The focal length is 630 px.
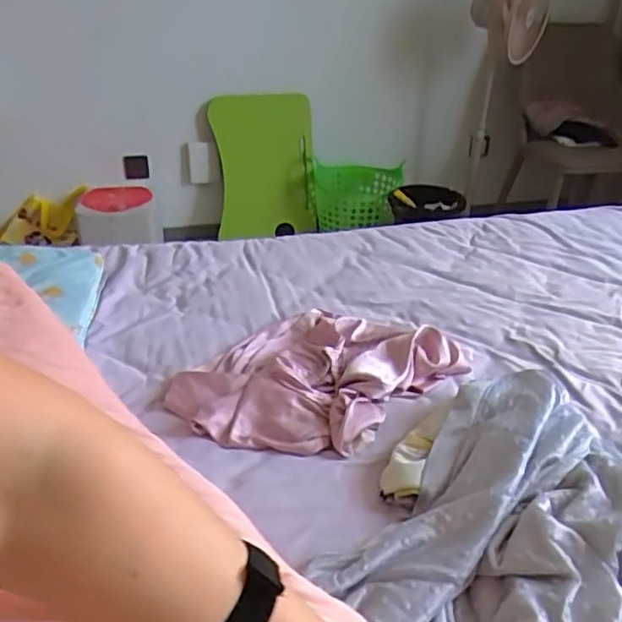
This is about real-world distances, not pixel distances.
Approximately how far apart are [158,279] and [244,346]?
0.868ft

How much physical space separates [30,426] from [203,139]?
6.210ft

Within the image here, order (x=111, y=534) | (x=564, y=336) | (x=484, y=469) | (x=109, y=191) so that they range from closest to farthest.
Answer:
(x=111, y=534)
(x=484, y=469)
(x=564, y=336)
(x=109, y=191)

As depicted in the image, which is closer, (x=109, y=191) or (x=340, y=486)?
(x=340, y=486)

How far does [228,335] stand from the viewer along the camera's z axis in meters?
0.98

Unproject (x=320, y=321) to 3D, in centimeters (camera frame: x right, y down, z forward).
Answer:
(1.5, 1.6, 96.9)

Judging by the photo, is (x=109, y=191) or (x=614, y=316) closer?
(x=614, y=316)

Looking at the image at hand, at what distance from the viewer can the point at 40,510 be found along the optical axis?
26.1cm

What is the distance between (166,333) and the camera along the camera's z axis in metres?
0.98

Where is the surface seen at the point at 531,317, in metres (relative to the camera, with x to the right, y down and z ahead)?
(0.391, 0.011, 1.115)

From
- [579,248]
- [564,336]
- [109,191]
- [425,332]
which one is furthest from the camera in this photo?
[109,191]

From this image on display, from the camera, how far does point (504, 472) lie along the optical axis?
0.66 meters

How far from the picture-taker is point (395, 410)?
2.837 feet

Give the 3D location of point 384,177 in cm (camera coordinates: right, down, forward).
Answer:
(27.3, -49.5, 232.3)

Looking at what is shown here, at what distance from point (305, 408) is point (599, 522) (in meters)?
0.36

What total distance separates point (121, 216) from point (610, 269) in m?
1.40

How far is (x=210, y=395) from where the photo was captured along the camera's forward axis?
83.0 centimetres

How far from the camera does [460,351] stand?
3.068 ft

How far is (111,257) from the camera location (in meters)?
1.16

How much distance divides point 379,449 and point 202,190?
1557mm

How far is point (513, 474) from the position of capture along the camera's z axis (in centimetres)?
65.7

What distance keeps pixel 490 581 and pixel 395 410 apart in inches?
11.61

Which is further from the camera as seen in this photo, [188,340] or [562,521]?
[188,340]
